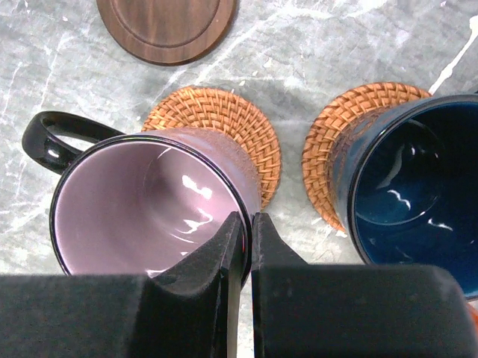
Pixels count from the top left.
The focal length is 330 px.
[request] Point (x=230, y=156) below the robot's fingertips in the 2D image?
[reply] no
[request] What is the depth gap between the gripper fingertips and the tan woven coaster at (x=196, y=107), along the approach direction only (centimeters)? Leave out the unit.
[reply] 9.3
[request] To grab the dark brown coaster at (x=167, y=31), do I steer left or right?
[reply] left
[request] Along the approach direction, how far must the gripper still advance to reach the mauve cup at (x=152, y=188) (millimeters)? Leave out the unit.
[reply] 38
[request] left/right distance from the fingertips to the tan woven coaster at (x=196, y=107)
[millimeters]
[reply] left: 39
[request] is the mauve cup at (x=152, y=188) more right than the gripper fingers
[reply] no
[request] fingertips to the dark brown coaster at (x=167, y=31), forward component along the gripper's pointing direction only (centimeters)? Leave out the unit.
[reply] 12.1
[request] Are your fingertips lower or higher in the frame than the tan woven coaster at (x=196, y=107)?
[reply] lower
